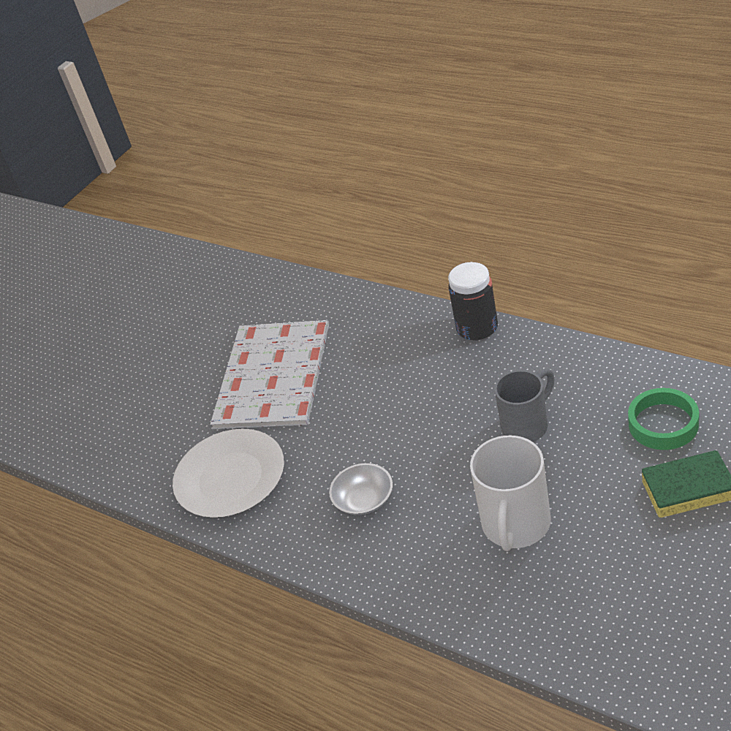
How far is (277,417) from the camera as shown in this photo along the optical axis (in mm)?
1642

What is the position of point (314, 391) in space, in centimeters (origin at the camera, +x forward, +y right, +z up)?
(168.0, -7.8, -4.0)

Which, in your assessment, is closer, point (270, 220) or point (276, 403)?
point (276, 403)

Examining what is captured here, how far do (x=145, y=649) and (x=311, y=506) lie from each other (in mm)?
950

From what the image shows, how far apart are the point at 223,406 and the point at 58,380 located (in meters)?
0.325

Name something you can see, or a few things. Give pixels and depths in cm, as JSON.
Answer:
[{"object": "mug", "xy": [513, 506], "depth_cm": 134.5}, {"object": "book", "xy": [271, 376], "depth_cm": 171.0}]

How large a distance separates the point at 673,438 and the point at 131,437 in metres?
0.803

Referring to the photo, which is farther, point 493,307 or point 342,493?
point 493,307

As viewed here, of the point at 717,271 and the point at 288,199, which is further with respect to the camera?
the point at 288,199

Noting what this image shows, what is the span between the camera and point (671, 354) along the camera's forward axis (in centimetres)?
159.3

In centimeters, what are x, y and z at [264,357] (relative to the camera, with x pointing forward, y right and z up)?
(174.4, -16.0, 1.2)

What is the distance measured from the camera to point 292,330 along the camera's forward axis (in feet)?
5.841

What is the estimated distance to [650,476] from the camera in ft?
4.627

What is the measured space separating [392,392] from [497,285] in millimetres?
1323

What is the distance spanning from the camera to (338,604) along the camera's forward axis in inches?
55.00

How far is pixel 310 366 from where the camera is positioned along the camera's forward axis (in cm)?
170.9

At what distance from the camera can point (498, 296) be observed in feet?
9.439

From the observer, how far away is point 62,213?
2.197 meters
